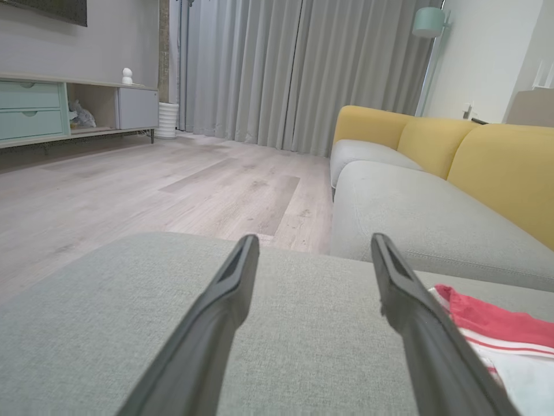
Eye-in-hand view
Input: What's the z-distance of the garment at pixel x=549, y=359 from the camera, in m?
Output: The range from the camera to the garment at pixel x=549, y=359 is 0.207 metres.
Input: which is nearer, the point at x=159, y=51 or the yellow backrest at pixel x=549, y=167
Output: Of the point at x=159, y=51 and the yellow backrest at pixel x=549, y=167, the shallower in depth is the yellow backrest at pixel x=549, y=167.
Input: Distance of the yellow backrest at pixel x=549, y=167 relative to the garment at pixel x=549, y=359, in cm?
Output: Going straight from the garment at pixel x=549, y=359 to the yellow backrest at pixel x=549, y=167 covers 89.8 centimetres.
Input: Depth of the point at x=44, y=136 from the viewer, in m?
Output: In this image, the depth of the point at x=44, y=136 is roughly 1.774 metres.
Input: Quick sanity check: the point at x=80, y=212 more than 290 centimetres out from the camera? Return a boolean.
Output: false
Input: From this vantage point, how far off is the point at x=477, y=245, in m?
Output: The point at x=477, y=245 appears at a camera distance of 0.581 metres.
